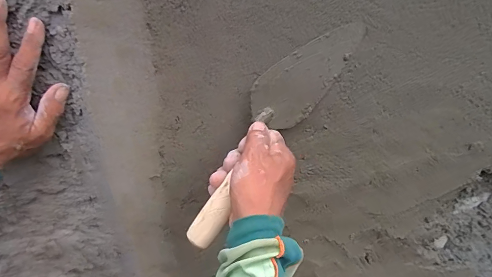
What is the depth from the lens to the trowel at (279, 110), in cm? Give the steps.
Edges: (351, 22), (186, 237)
True span across the line of sight ≈ 31.3 cm
Span in the image = √((351 - 186)² + (237 - 22)²) = 271 px
Focal length ≈ 340 px
Depth = focal length × true span / span in the image = 340 × 31.3 / 271 = 39.3 cm
